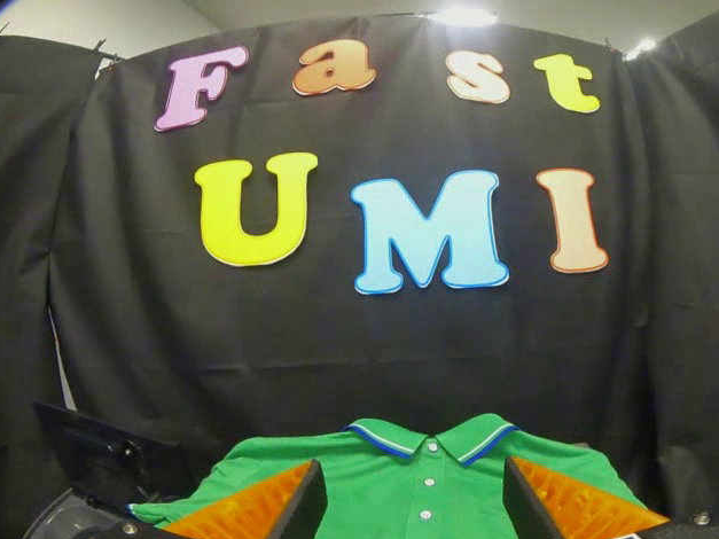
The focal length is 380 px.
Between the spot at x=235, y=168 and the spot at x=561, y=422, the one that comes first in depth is the spot at x=561, y=422.
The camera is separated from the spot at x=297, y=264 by nine hundred one millimetres.
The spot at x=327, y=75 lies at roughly nine hundred thirty-three millimetres from the camera.
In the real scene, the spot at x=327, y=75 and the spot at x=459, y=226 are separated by six hundred twenty-five millimetres, point to point.
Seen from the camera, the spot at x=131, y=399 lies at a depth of eight hundred twenty-three millimetres.
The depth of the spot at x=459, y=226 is eight hundred thirty-five millimetres.
